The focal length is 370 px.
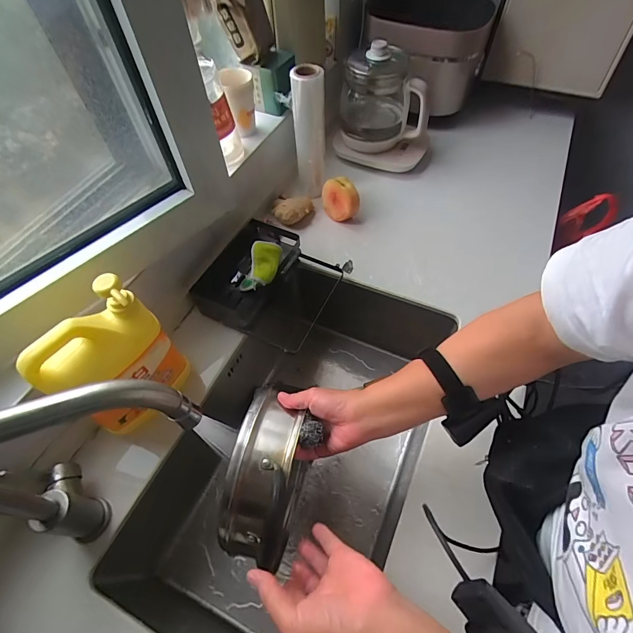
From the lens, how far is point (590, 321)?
27.7cm

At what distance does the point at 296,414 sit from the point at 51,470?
336mm

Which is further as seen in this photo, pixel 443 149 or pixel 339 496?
pixel 443 149

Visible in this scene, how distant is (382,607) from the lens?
10.94 inches

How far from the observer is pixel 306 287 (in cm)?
88.2

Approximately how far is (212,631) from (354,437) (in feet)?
1.386

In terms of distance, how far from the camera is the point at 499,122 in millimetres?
1006

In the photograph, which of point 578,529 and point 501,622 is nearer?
point 501,622

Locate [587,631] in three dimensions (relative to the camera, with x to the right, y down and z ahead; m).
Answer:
(0.185, 0.215, 0.249)

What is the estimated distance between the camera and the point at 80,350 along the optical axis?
42.4 cm

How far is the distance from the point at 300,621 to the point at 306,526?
414mm

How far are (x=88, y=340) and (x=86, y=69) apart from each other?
1.401 feet

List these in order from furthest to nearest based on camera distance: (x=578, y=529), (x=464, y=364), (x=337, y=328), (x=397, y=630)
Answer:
(x=337, y=328)
(x=464, y=364)
(x=578, y=529)
(x=397, y=630)

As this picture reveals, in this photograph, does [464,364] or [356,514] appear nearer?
[464,364]

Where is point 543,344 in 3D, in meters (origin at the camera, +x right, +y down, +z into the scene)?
(0.224, 0.027, 0.361)

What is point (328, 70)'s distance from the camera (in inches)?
38.95

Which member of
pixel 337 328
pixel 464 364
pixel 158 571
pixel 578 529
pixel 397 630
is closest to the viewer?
pixel 397 630

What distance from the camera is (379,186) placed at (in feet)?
2.946

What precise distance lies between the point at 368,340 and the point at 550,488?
59.4 centimetres

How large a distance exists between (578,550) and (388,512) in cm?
40.0

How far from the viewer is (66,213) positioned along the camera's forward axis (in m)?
0.484

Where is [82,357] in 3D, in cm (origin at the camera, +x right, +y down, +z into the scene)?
(-27.2, 4.7, 42.5)

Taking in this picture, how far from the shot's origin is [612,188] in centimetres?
106.3
